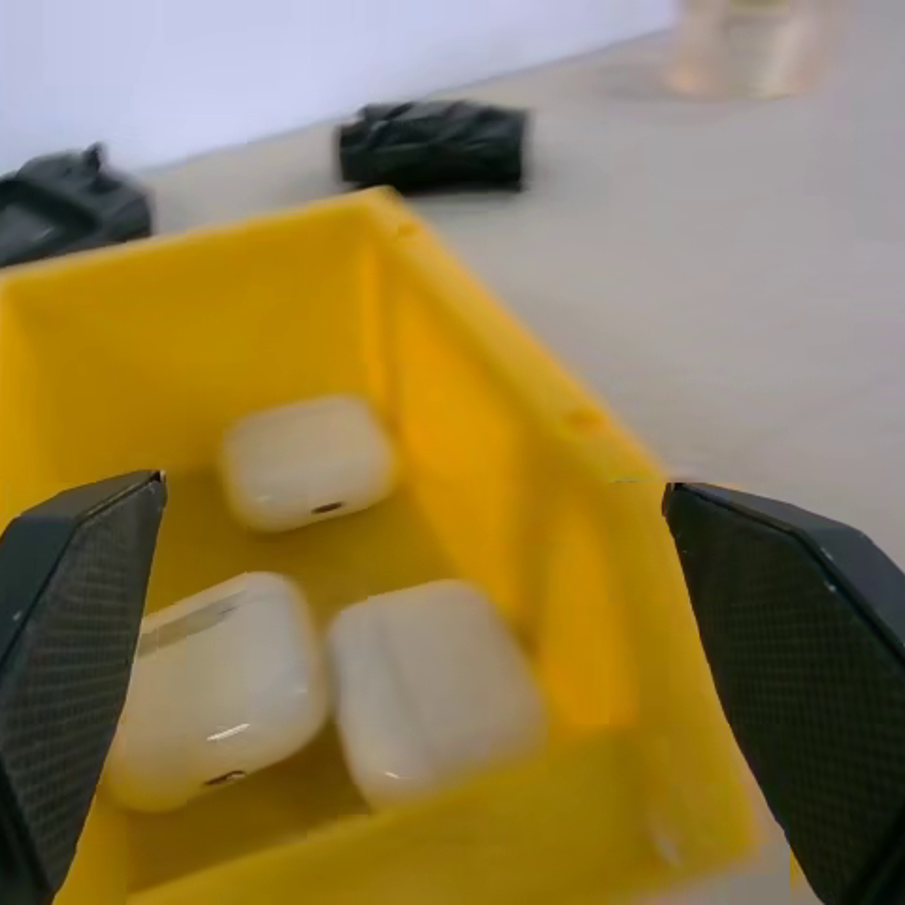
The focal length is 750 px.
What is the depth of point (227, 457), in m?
0.226
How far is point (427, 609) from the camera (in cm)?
16.9
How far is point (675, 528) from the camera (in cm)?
9.5
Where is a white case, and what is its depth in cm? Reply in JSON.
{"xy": [264, 711], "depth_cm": 15.7}
